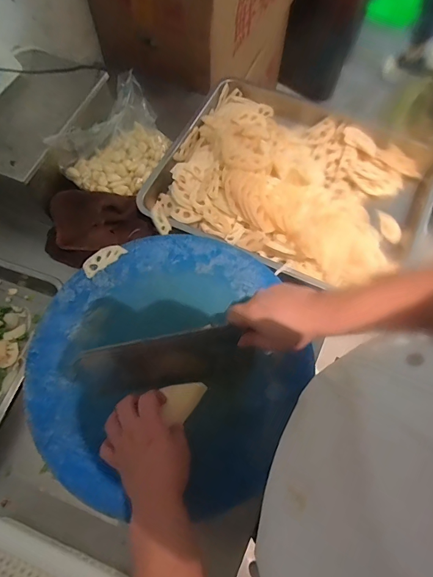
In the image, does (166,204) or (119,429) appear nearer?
(119,429)

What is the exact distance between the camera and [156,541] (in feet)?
1.123

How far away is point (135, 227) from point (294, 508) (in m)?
0.580

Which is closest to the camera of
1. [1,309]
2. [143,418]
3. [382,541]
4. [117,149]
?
[382,541]

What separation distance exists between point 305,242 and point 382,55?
158.7 cm

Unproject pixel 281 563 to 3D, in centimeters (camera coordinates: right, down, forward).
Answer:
(3.9, 16.8, 22.3)

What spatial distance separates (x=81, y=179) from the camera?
68.0cm

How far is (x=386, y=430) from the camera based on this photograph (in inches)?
9.64

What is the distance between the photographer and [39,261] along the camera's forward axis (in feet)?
2.469

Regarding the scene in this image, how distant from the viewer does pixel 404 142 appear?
2.847ft

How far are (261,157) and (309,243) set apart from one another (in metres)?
0.174

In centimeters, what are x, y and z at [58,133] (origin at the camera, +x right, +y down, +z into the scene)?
(-26.2, -25.6, 61.5)

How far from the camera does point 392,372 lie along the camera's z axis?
11.11 inches

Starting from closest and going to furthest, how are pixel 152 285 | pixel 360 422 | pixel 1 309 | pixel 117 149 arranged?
1. pixel 360 422
2. pixel 152 285
3. pixel 1 309
4. pixel 117 149

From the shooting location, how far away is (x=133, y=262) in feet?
1.998

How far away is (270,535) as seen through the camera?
246mm

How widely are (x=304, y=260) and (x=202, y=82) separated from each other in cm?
48.8

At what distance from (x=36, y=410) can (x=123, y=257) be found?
0.867ft

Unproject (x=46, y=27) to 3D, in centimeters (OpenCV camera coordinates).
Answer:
(-34.8, -53.3, 76.3)

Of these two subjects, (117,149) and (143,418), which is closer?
(143,418)

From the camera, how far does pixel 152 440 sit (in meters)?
0.415

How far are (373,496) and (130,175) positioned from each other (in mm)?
656

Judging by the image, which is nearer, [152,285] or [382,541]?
[382,541]
